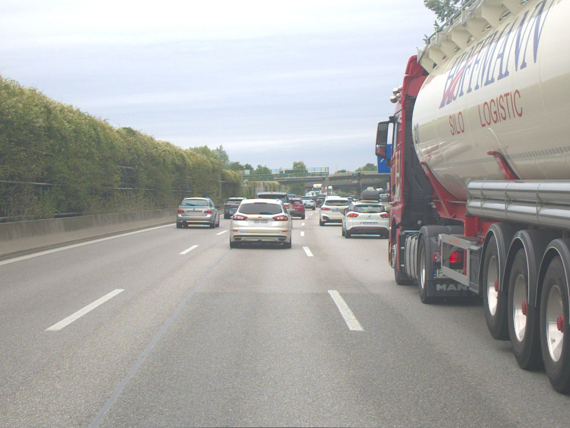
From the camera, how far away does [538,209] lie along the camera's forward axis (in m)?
10.5

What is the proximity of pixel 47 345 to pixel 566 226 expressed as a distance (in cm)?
535

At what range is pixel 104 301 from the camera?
1742 centimetres

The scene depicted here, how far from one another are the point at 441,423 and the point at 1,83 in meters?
25.6

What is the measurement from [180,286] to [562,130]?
11299 millimetres

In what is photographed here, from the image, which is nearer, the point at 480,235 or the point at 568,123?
the point at 568,123

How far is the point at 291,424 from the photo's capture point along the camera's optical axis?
8324 millimetres

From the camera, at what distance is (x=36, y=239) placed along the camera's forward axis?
32.9 meters

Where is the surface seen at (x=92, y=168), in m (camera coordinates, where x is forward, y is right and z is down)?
(44.35, -7.00, -1.63)

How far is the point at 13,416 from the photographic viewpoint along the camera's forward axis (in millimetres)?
8411

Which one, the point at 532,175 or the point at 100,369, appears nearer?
the point at 100,369

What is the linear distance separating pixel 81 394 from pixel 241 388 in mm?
1288

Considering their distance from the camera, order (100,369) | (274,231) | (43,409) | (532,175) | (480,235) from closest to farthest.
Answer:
(43,409)
(100,369)
(532,175)
(480,235)
(274,231)

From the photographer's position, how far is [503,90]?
39.1 feet

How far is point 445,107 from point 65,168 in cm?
2550

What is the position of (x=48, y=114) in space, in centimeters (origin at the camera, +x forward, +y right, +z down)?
(3611, -702, -293)

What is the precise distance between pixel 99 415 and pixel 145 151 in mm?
52088

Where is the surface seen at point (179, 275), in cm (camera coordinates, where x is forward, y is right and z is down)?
(2325, -200, 116)

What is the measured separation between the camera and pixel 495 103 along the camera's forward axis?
485 inches

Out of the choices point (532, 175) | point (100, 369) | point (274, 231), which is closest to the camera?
point (100, 369)

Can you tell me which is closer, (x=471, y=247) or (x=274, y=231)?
(x=471, y=247)

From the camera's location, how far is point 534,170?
11170mm

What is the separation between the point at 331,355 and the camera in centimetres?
1176
